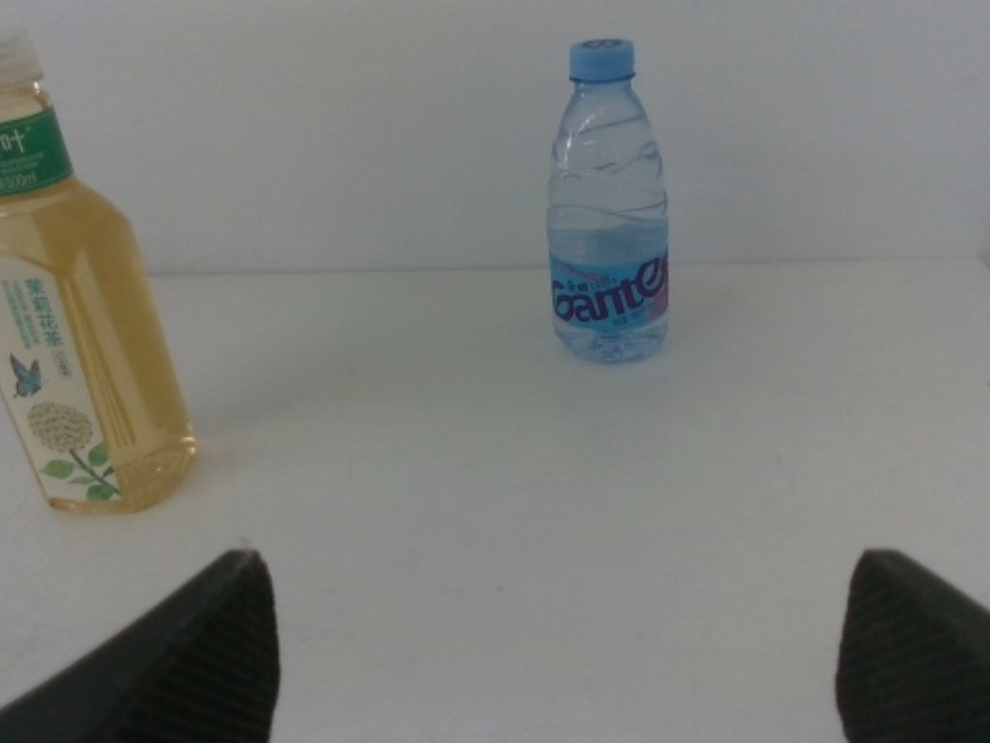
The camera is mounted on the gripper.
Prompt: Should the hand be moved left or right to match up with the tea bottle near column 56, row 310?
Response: For the tea bottle near column 56, row 310, it's left.

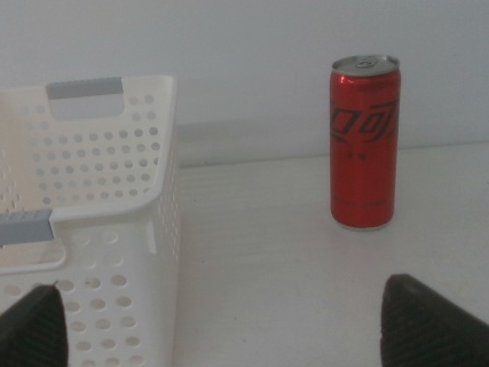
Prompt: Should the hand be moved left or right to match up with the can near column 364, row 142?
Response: For the can near column 364, row 142, it's right.

